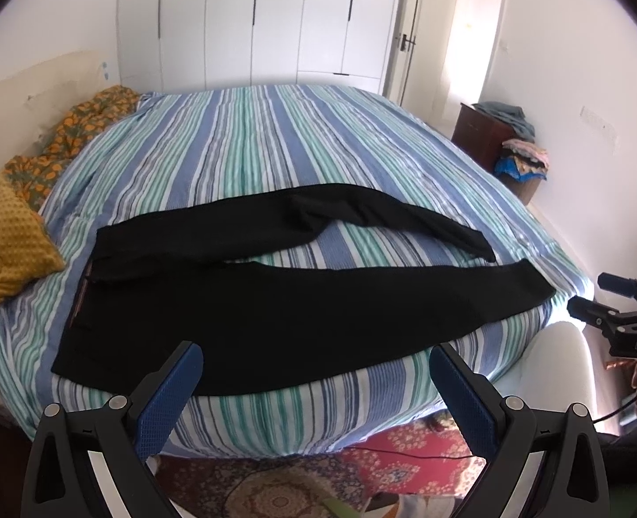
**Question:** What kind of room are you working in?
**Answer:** You are in a bedroom.

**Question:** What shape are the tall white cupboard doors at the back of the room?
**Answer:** They are rectangular.

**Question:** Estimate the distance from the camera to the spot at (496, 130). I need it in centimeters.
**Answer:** 156.5 centimetres

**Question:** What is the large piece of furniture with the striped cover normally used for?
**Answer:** It is a bed, normally used for sleeping or resting.

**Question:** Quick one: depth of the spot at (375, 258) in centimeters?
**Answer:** 49.2 centimetres

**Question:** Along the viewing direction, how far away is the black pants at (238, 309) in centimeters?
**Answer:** 37.3 centimetres

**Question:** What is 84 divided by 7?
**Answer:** 84 divided by 7 is 12.

